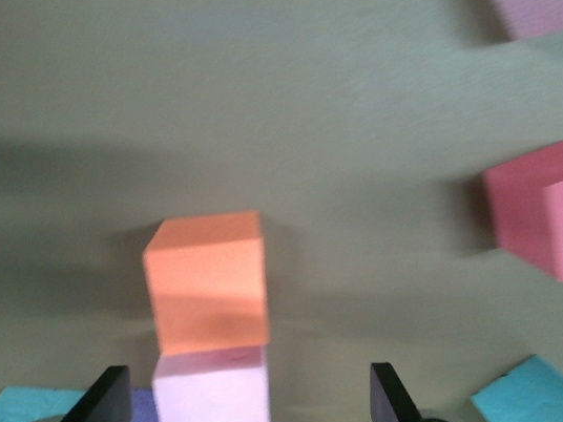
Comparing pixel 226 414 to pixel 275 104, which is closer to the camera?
pixel 226 414

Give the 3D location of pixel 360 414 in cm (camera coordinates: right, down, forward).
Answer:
(6.2, 16.0, 31.5)

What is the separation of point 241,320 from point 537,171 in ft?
0.628

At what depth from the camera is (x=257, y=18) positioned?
0.235m

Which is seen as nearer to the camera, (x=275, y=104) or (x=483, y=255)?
(x=275, y=104)

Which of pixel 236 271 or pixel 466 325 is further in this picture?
pixel 466 325

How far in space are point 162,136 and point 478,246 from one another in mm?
226

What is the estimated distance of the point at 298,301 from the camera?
285 mm

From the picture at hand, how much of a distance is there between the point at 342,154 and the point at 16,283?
0.231 meters

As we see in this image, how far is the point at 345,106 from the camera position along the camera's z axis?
253mm

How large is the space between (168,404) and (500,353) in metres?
0.249

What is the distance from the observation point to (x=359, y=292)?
11.30 inches

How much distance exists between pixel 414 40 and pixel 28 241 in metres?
0.273

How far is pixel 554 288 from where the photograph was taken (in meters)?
0.300

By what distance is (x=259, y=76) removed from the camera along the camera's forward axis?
0.798ft

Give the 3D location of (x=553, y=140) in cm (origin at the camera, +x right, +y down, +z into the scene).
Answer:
(18.1, -4.7, 27.1)

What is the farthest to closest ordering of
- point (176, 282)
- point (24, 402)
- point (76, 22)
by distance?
point (24, 402) > point (76, 22) > point (176, 282)

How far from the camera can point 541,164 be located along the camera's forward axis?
24.7 centimetres

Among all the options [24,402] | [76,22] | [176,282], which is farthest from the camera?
[24,402]

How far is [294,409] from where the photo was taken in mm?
308

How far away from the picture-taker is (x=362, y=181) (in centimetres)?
26.6

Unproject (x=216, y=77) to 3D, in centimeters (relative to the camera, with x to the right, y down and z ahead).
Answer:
(-3.8, -7.9, 24.2)

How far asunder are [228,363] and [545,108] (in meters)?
0.254
